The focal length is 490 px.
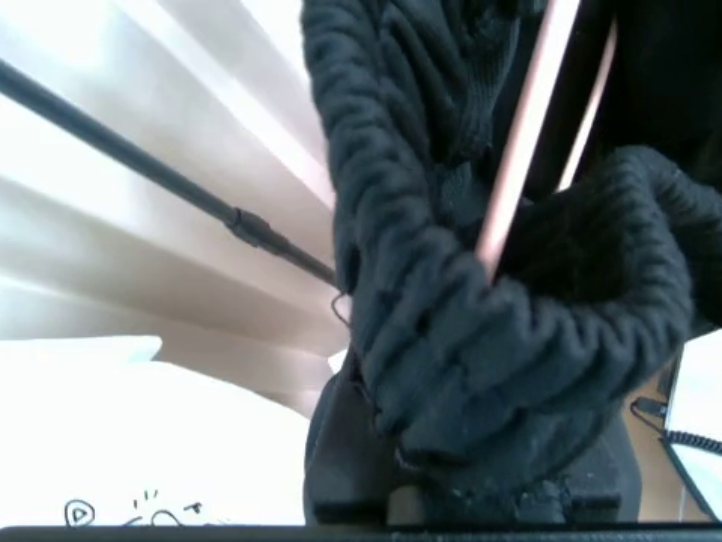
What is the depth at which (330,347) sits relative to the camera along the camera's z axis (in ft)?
4.38

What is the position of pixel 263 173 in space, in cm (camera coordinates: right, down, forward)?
(-18.6, -18.9, 96.7)

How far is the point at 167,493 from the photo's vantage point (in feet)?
1.99

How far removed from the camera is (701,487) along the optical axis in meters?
0.75

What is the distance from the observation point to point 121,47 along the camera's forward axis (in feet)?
2.26

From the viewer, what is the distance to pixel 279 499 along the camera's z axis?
0.78 m

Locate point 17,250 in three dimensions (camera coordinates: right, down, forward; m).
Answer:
(-0.445, -0.026, 0.666)

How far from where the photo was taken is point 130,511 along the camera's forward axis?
0.55 metres

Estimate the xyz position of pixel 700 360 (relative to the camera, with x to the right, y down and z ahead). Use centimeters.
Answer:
(60.2, 15.9, 82.5)

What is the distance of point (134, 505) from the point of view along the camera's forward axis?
22.06 inches

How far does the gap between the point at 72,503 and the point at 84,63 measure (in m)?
0.52

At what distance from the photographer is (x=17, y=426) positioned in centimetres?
49.1

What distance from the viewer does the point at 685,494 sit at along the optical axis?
3.009 feet
